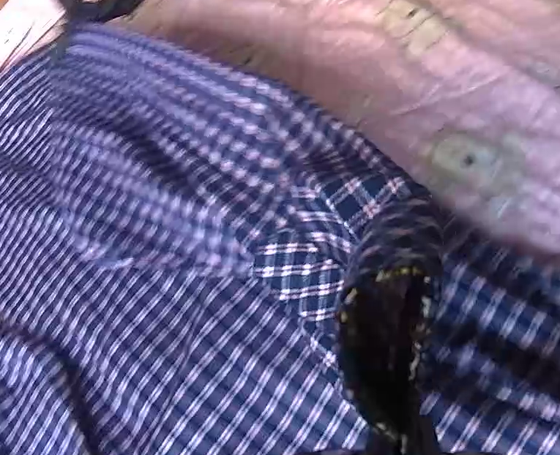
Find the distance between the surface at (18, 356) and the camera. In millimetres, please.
It's roughly 271 mm from the lens.
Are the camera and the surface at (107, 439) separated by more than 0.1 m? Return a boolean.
True
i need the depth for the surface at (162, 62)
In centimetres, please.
The surface at (162, 62) sits about 33.6 cm away.
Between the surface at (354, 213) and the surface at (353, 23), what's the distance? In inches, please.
The distance is about 5.9 in.
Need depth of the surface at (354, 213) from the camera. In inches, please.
It's 9.1 in away.
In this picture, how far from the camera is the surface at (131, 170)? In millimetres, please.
306 mm.
